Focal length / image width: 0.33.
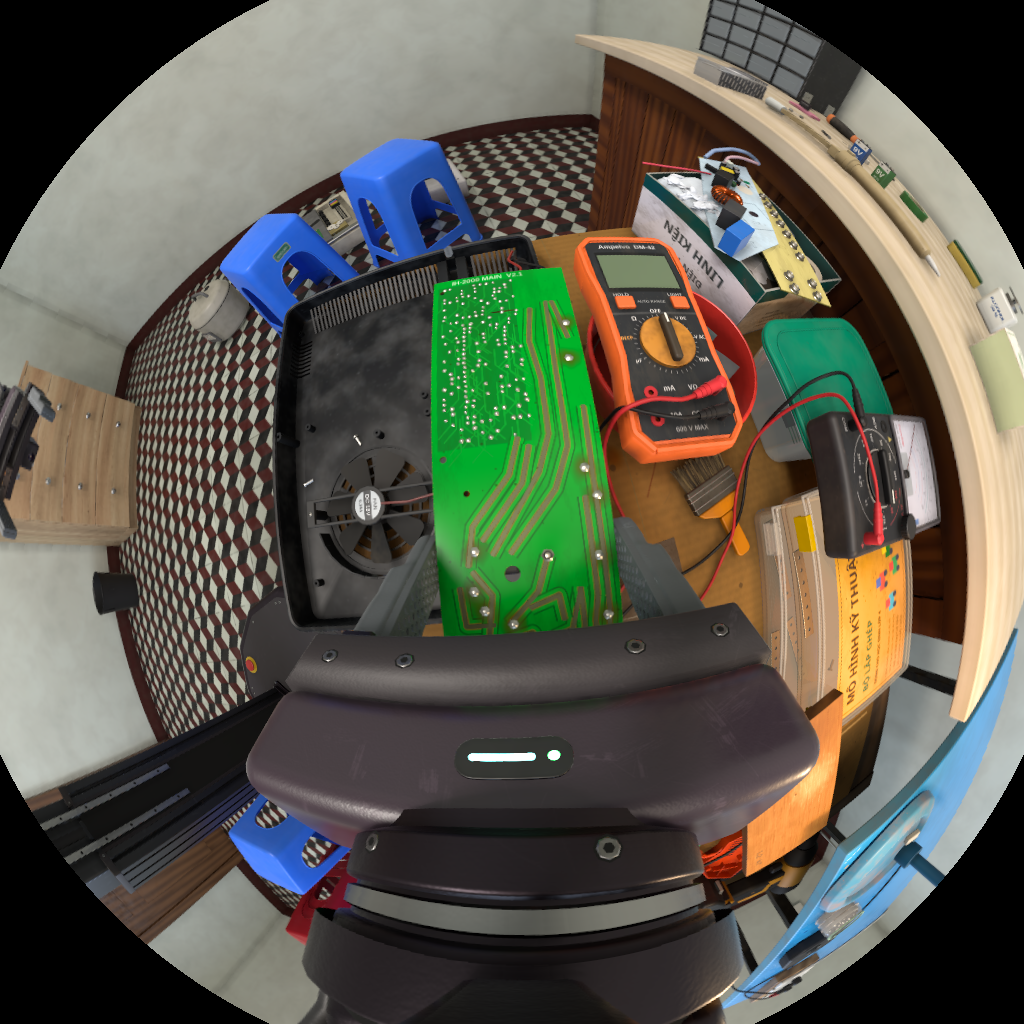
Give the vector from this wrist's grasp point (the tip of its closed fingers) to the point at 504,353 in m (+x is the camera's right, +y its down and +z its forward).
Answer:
(-0.011, -0.100, 0.005)

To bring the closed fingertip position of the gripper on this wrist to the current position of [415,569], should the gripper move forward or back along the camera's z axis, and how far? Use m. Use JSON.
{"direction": "back", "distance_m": 0.030}

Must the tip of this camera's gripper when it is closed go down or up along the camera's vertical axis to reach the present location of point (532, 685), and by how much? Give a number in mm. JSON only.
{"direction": "down", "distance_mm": 18}

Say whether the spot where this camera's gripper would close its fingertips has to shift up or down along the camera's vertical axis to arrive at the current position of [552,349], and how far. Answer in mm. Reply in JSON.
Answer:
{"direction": "up", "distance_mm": 102}

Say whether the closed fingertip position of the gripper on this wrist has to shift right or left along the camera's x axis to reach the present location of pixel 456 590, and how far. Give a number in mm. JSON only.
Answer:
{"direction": "left", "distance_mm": 32}

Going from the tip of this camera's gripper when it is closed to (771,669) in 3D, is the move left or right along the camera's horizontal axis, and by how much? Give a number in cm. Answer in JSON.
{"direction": "right", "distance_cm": 4.5}

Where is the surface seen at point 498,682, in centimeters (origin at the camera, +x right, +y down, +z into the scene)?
(-0.3, 3.4, 6.2)

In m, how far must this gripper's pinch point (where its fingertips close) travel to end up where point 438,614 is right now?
0.158

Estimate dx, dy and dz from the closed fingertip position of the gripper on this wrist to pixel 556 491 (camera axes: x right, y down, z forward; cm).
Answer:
(1.4, -2.5, -0.9)

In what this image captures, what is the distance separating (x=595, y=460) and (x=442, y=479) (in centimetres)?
7.3

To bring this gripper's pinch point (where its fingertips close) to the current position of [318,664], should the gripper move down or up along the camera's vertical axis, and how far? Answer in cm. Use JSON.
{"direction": "down", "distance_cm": 2.1}

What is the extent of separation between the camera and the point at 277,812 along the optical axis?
2.950ft

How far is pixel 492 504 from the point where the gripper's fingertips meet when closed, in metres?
0.026

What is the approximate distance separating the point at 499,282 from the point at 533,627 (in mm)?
196

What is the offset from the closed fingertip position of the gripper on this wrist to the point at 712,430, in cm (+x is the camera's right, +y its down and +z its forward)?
(13.6, -7.4, 4.6)

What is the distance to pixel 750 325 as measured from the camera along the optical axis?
27.6cm

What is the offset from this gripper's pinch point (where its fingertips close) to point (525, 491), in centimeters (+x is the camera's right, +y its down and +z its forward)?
(0.0, -2.5, -0.8)

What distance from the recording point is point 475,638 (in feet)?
0.244

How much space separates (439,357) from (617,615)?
0.160m

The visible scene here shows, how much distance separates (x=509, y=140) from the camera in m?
1.055
